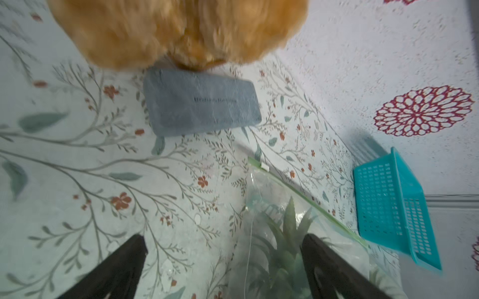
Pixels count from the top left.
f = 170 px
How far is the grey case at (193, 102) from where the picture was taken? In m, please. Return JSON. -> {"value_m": 0.197}
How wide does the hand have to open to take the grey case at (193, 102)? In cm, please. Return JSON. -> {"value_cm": 7.0}
